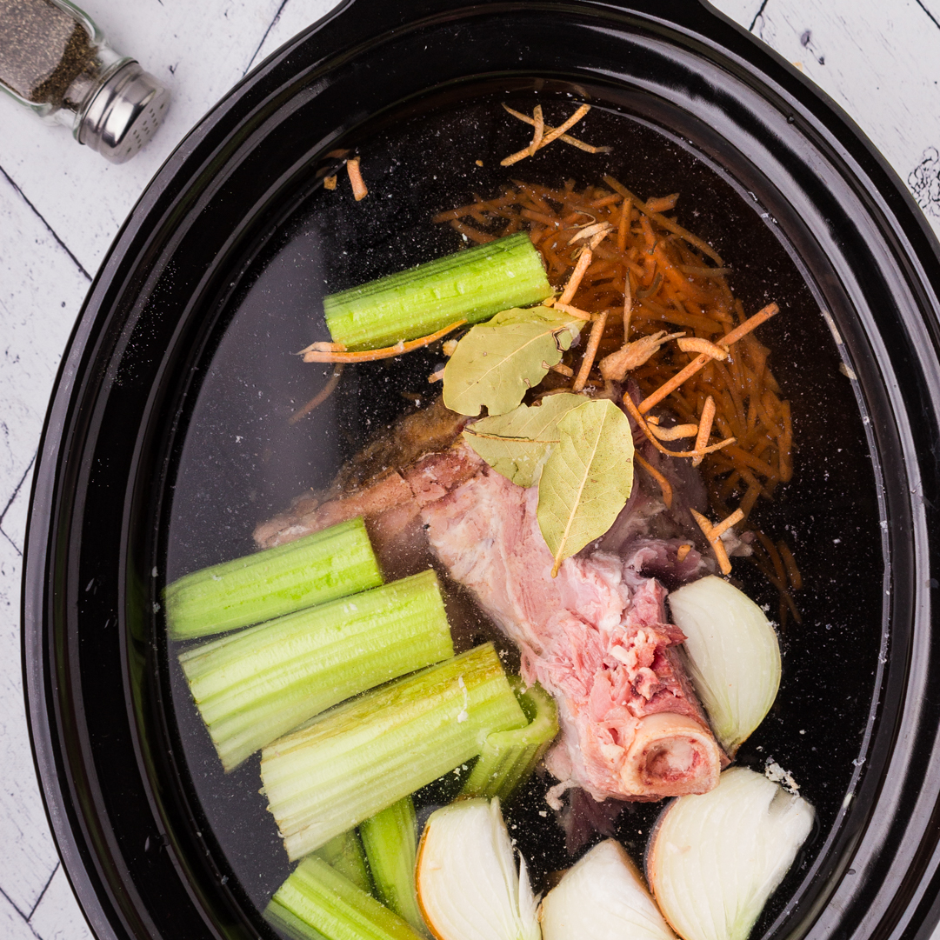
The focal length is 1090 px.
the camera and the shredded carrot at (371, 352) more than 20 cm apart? Yes
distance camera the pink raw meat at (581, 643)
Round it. 32 cm
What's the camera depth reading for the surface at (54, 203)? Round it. 35 cm
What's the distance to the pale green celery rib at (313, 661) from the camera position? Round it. 33 cm
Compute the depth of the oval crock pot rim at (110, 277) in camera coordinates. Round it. 30 cm
